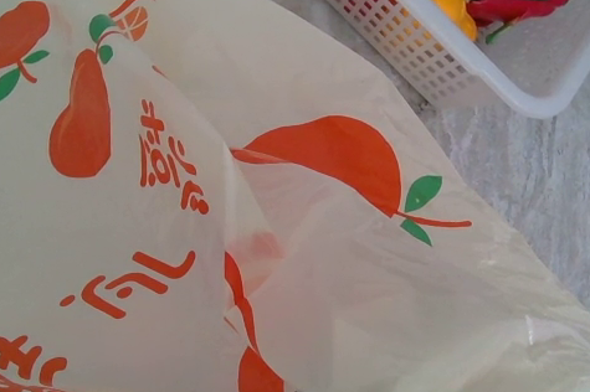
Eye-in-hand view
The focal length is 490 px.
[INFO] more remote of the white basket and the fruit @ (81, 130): white basket
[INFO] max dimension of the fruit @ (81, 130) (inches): 3
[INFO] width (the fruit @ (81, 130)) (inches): 1
